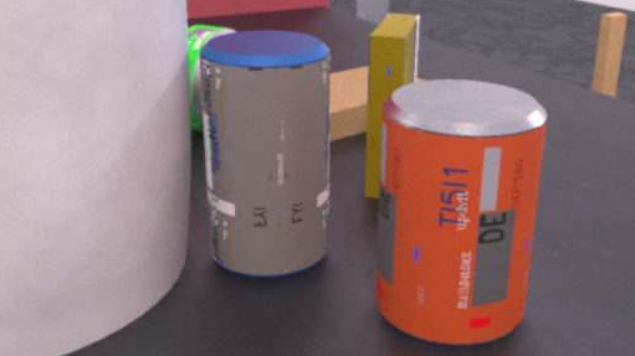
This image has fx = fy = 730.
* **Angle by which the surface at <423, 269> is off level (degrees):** 90
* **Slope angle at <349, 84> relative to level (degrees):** 0
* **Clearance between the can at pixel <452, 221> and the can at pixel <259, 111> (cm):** 4.0
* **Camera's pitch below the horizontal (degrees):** 23
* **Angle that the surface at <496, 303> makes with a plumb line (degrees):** 0
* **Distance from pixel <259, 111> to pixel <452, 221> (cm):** 10.9
